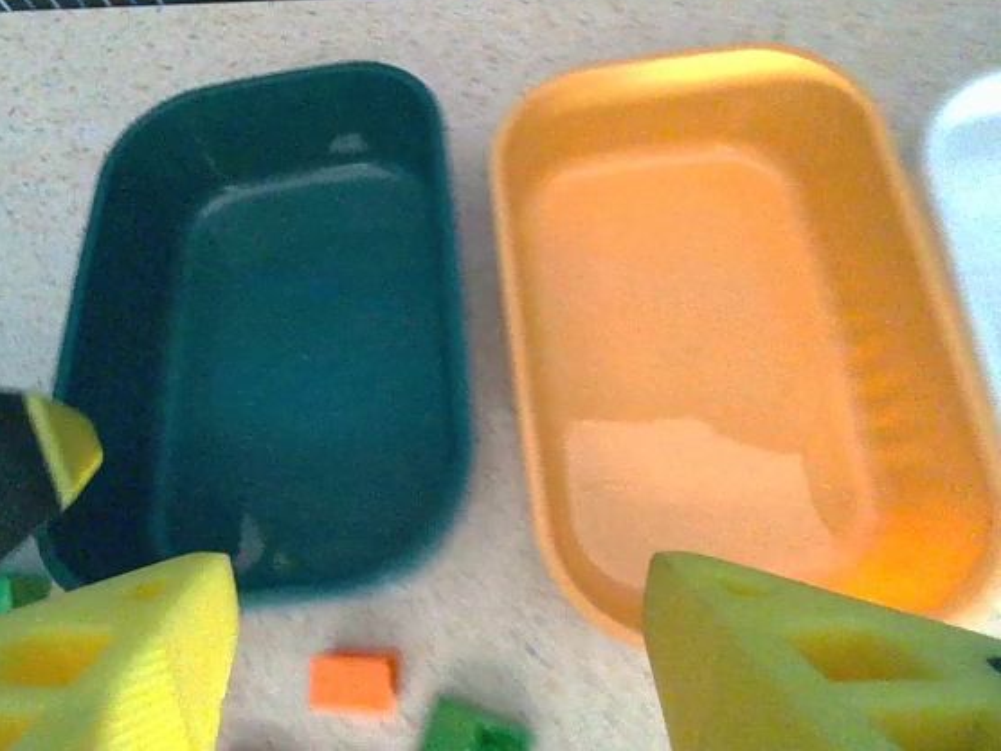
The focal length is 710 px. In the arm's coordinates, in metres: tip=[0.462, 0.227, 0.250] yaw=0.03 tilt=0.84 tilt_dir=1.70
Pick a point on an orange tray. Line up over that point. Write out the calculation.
Orange tray: pixel (713, 301)
Going straight down, the gripper lands at: (500, 599)
Offset right in the picture ≈ 0.108 m
Offset up in the picture ≈ 0.131 m
Picture right, in the arm's axes = (cos(yaw), sin(yaw)) = (cos(0.03), sin(0.03)) = (1.000, 0.030)
Picture up, in the arm's axes = (-sin(yaw), cos(yaw)) = (-0.030, 1.000)
Move = offset right * picture right + offset up * picture up = 0.108 * (1.000, 0.030) + 0.131 * (-0.030, 1.000) = (0.104, 0.134) m
Target = tip + move = (0.462, 0.227) + (0.104, 0.134) = (0.566, 0.361) m
Distance to move = sqrt(0.104^2 + 0.134^2) = 0.170 m
Lined up before the move (within 0.02 m)? 0.170 >= 0.02, so no
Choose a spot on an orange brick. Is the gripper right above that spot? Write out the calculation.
Orange brick: pixel (353, 679)
Going straight down, the gripper lands at: (500, 599)
Offset right in the picture ≈ -0.059 m
Offset up in the picture ≈ -0.029 m
Picture right, in the arm's axes = (cos(yaw), sin(yaw)) = (cos(0.03), sin(0.03)) = (1.000, 0.030)
Picture up, in the arm's axes = (-sin(yaw), cos(yaw)) = (-0.030, 1.000)
Move = offset right * picture right + offset up * picture up = -0.059 * (1.000, 0.030) + (-0.029) * (-0.030, 1.000) = (-0.058, -0.031) m
Target = tip + move = (0.462, 0.227) + (-0.058, -0.031) = (0.404, 0.196) m
Distance to move = sqrt((-0.058)^2 + (-0.031)^2) = 0.066 m
Lined up (within 0.02 m)? 0.066 >= 0.02, so no
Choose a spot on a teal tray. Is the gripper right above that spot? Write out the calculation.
Teal tray: pixel (272, 319)
Going straight down, the gripper lands at: (500, 599)
Offset right in the picture ≈ -0.111 m
Offset up in the picture ≈ 0.136 m
Picture right, in the arm's axes = (cos(yaw), sin(yaw)) = (cos(0.03), sin(0.03)) = (1.000, 0.030)
Picture up, in the arm's axes = (-sin(yaw), cos(yaw)) = (-0.030, 1.000)
Move = offset right * picture right + offset up * picture up = -0.111 * (1.000, 0.030) + 0.136 * (-0.030, 1.000) = (-0.115, 0.133) m
Target = tip + move = (0.462, 0.227) + (-0.115, 0.133) = (0.347, 0.360) m
Distance to move = sqrt((-0.115)^2 + 0.133^2) = 0.176 m
Lined up (within 0.02 m)? 0.176 >= 0.02, so no
